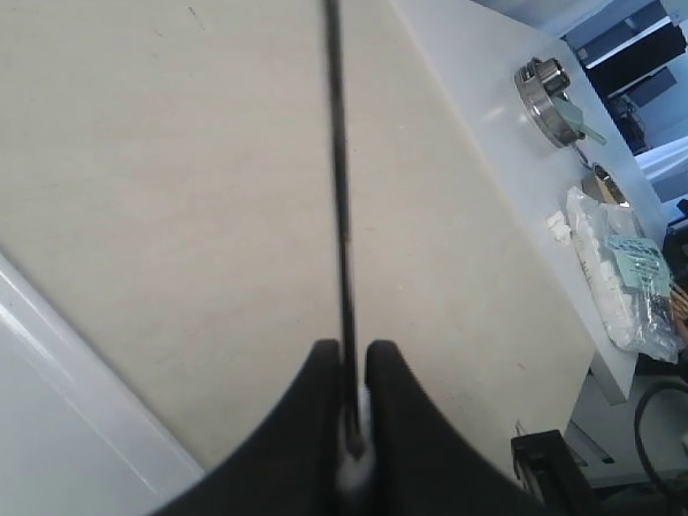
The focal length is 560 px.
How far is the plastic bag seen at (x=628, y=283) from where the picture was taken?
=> approx. 89.3 centimetres
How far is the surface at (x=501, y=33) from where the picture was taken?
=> approx. 132.8 centimetres
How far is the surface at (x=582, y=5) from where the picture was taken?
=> approx. 187.0 centimetres
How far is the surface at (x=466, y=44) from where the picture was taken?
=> approx. 104.6 centimetres
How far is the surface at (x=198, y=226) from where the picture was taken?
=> approx. 37.0 centimetres
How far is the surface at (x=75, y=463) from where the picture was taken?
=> approx. 25.3 centimetres
